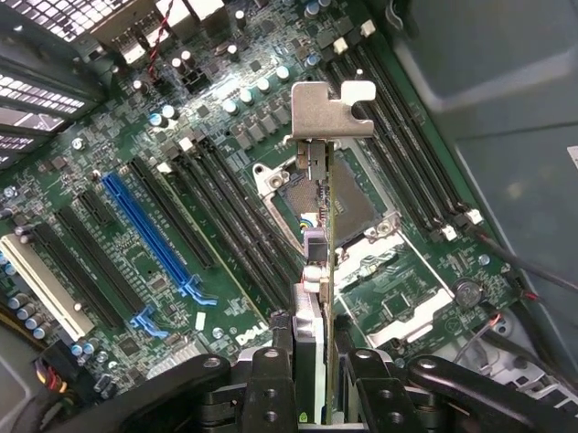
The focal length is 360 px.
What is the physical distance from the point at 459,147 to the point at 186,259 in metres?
0.20

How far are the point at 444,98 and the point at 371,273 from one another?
129mm

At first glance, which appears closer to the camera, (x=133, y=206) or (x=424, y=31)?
(x=424, y=31)

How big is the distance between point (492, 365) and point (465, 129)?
20.5 cm

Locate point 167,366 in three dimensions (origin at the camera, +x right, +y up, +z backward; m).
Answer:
(-0.089, -0.110, -0.260)

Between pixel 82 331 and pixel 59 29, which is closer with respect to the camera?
pixel 59 29

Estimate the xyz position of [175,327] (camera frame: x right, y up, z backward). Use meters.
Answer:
(-0.084, -0.082, -0.265)

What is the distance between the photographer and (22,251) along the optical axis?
241 millimetres

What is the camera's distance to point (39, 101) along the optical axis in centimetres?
19.4

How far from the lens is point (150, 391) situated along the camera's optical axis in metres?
0.09

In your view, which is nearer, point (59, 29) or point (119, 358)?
point (59, 29)

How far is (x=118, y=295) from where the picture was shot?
0.821ft

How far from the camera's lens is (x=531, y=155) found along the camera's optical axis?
182mm

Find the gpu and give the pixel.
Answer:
(330, 233)

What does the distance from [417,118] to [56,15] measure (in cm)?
21.8

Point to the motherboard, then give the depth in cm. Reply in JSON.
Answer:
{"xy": [178, 226], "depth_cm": 24.6}

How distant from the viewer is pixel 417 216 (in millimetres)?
256

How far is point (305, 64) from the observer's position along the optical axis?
24.2 centimetres

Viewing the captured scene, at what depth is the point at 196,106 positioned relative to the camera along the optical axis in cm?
24.3

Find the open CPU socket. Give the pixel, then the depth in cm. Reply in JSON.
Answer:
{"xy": [366, 210], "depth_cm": 25.5}
